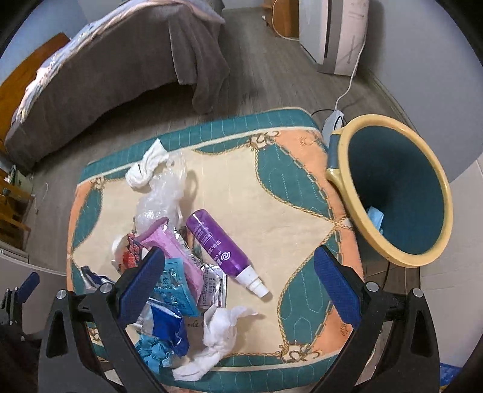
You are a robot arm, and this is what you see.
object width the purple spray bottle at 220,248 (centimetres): 3.0
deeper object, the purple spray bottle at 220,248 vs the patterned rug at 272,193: patterned rug
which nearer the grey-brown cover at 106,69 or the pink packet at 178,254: pink packet
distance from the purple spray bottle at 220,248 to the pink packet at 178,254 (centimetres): 4.7
